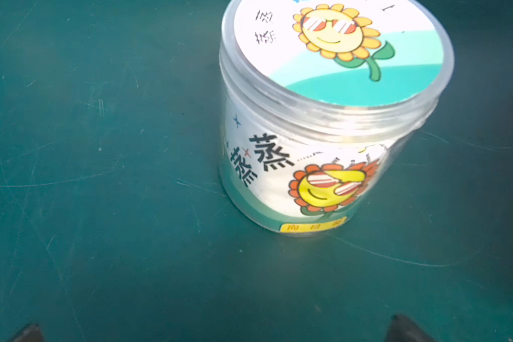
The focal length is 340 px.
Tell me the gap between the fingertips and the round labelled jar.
8.8 cm
